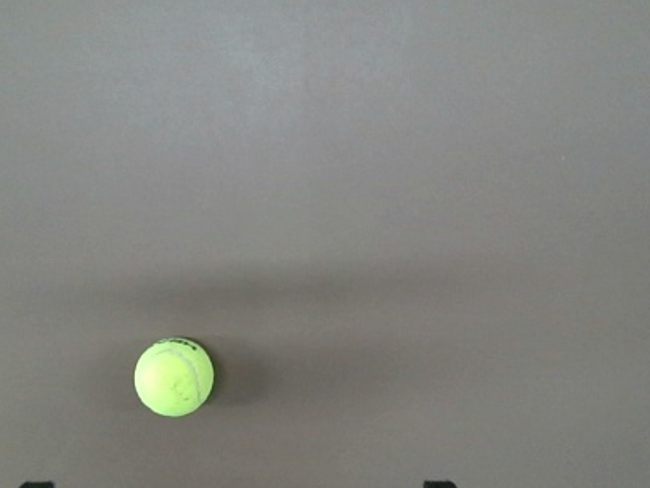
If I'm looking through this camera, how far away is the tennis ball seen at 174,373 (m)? 0.499m
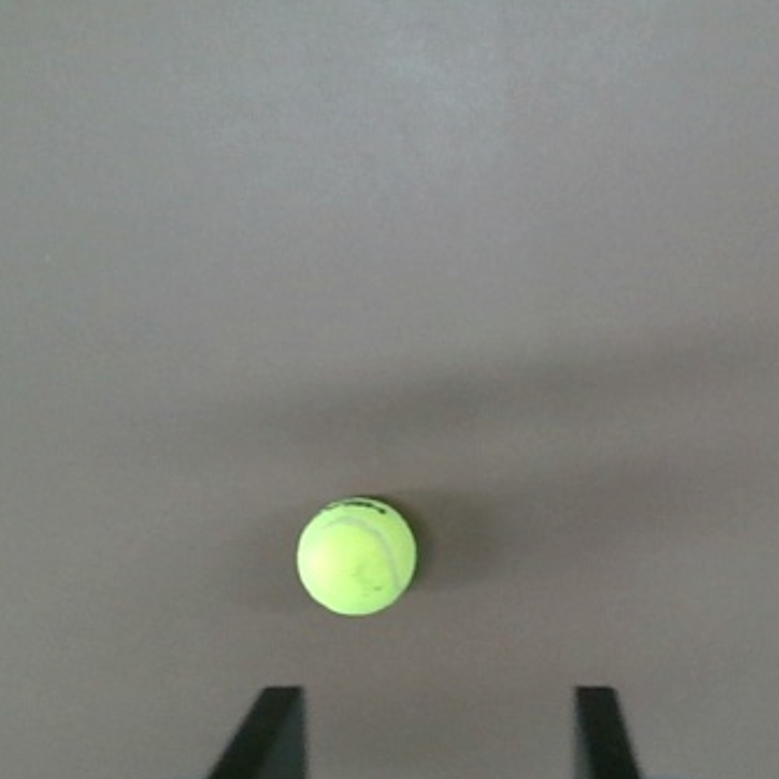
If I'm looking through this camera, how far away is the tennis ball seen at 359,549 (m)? 0.478m
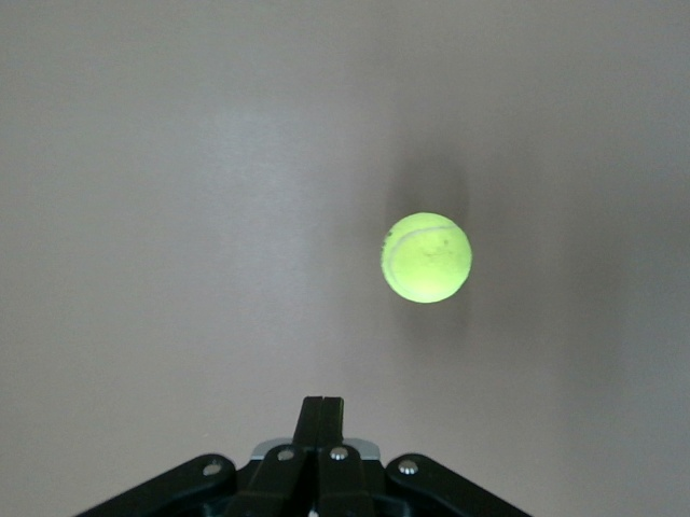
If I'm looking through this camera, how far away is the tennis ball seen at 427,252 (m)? 0.265m
